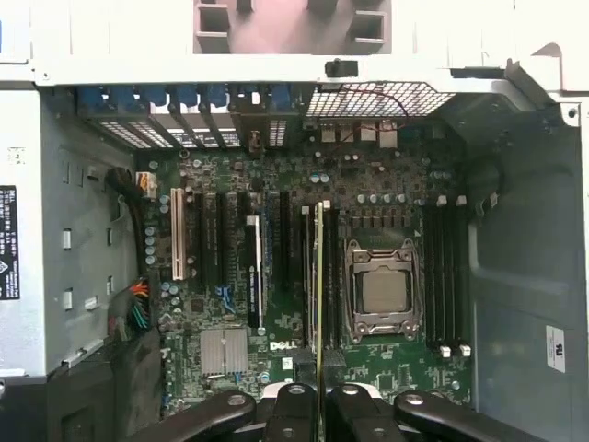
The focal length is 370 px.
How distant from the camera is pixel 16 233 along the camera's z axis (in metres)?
0.203

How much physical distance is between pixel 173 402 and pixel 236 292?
0.403ft

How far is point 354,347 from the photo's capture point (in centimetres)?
36.2

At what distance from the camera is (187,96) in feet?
0.773

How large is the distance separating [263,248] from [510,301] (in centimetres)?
21.6

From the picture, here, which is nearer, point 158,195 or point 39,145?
point 39,145

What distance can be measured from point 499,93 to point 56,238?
0.294 meters

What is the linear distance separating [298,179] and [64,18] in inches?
11.29

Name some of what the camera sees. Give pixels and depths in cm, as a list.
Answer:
- CPU socket [383,291]: 35.8 cm

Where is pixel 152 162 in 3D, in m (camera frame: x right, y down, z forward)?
(-0.136, -0.062, 0.351)

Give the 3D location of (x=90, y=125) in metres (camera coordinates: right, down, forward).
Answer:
(-0.145, -0.072, 0.259)

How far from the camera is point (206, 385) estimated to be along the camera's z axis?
1.155ft

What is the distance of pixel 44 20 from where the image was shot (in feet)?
1.189

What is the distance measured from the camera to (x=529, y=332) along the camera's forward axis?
0.941 ft

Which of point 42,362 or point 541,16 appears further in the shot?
point 541,16

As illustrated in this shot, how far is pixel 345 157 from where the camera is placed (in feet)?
1.155

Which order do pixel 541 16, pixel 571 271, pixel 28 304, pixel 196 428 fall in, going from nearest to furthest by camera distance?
pixel 196 428
pixel 28 304
pixel 571 271
pixel 541 16

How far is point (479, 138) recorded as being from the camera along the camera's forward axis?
1.017 ft
